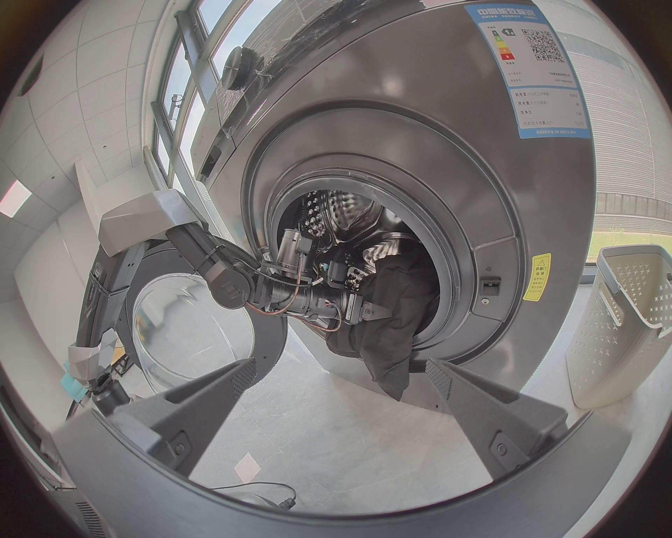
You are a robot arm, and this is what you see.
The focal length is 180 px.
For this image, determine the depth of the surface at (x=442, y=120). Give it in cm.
I'd estimate 10 cm.
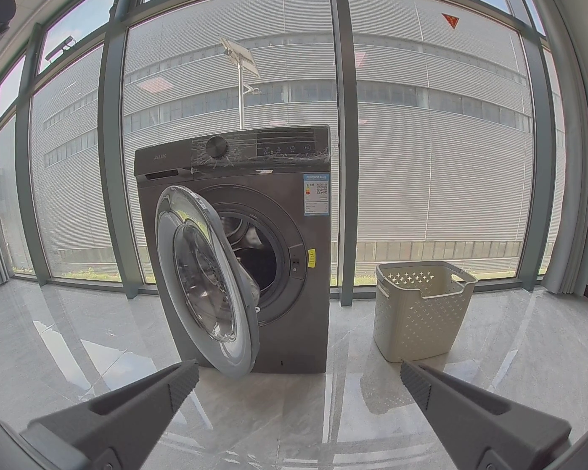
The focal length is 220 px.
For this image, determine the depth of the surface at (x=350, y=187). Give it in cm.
I'd estimate 105 cm.
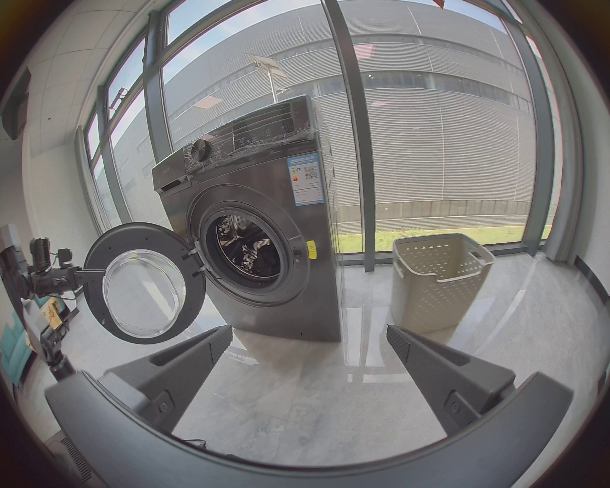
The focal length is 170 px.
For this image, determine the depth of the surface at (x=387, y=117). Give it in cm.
I'd estimate 66 cm.
